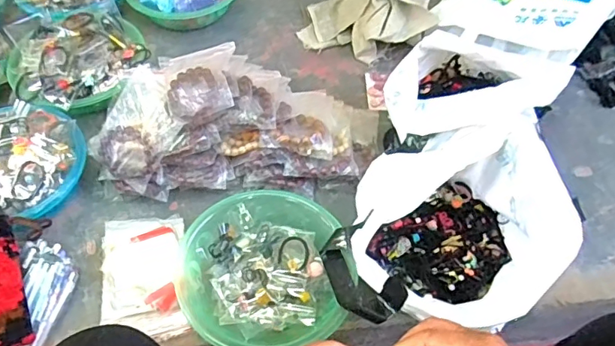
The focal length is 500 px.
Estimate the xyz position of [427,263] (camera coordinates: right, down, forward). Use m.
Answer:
(0.163, 0.124, 0.690)

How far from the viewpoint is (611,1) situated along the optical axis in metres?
0.911

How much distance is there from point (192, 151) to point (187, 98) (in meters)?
0.080

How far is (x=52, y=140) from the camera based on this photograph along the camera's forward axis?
724 mm

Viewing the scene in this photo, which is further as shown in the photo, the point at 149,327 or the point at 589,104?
the point at 589,104

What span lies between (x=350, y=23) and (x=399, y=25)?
0.106 metres

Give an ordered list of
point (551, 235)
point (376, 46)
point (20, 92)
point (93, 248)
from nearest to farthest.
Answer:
point (551, 235) < point (93, 248) < point (20, 92) < point (376, 46)

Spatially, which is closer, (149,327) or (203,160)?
(149,327)

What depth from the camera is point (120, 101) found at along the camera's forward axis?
2.496ft

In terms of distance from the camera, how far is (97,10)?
0.904m

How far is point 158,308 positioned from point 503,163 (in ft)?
1.647

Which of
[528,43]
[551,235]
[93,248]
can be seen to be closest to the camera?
[551,235]

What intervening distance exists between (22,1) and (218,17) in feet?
1.254

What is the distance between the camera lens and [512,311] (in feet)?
1.797

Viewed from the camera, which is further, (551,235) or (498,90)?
(498,90)

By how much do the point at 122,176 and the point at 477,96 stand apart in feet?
1.827

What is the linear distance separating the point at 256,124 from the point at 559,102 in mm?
566

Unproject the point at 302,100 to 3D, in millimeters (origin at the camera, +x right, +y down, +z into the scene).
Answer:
(-9, -120, 842)

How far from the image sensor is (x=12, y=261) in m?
0.623

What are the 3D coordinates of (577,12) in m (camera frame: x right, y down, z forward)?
(0.438, -0.261, 0.874)

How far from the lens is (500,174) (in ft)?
2.217

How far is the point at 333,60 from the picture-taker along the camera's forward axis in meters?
0.997

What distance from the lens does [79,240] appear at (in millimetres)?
730
